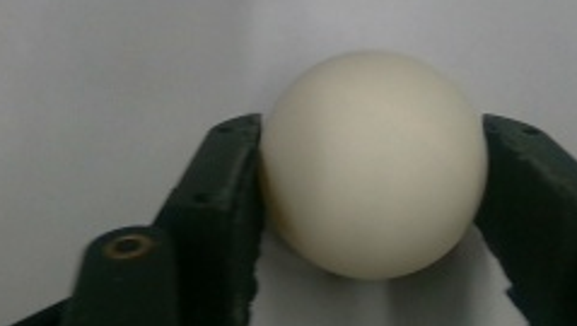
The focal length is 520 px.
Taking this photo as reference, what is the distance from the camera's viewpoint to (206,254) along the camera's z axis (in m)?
0.07

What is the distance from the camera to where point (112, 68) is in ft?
0.40

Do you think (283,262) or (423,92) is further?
(283,262)

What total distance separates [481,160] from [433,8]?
5.2cm

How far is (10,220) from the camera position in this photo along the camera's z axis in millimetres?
115

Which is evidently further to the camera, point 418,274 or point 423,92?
point 418,274

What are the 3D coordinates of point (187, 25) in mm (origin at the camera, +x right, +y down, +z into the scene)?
(-24, -32, 122)

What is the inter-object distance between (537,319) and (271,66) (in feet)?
0.24

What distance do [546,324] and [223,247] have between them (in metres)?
0.05

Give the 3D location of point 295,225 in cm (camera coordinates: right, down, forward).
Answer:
(0.1, 1.0, 8.3)

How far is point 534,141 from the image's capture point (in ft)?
0.28

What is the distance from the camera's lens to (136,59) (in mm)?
121

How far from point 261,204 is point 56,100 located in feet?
0.20

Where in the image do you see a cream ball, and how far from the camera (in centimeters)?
(372,163), 7.8 centimeters

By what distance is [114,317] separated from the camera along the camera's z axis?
0.194 feet

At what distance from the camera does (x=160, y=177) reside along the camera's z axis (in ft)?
0.38

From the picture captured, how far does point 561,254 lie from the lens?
0.07 metres
